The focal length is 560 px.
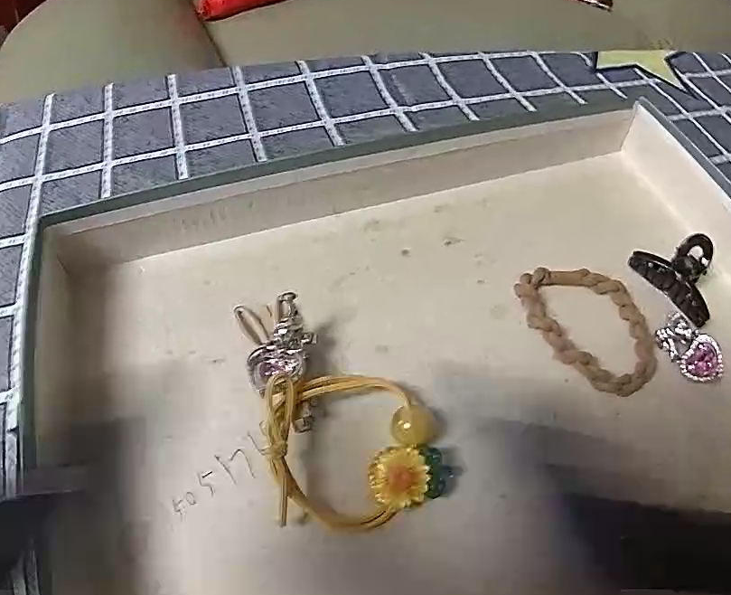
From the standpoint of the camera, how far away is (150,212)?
0.658 feet

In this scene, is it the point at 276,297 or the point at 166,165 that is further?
the point at 166,165

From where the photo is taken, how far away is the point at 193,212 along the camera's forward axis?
0.208m

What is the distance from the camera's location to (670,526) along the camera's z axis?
158mm

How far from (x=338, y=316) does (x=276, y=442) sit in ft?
0.199

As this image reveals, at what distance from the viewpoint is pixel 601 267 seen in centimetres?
22.5

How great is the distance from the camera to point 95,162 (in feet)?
0.845

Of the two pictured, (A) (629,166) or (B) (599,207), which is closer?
(B) (599,207)

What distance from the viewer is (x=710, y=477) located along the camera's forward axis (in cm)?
16.8

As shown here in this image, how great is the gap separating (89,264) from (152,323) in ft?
0.128

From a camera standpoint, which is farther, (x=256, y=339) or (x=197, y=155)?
(x=197, y=155)

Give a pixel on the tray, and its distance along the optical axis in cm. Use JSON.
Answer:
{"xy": [483, 243], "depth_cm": 22.9}

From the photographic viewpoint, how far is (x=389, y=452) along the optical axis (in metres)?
0.160

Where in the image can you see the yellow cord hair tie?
(349, 461)

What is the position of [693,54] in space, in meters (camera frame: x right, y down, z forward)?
(0.272, -0.184, 0.363)

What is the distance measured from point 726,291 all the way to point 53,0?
2.225 ft

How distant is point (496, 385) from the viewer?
0.620 ft

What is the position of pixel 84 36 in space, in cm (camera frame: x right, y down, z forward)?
(-26.4, -24.2, 43.5)

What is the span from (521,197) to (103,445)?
0.201 metres
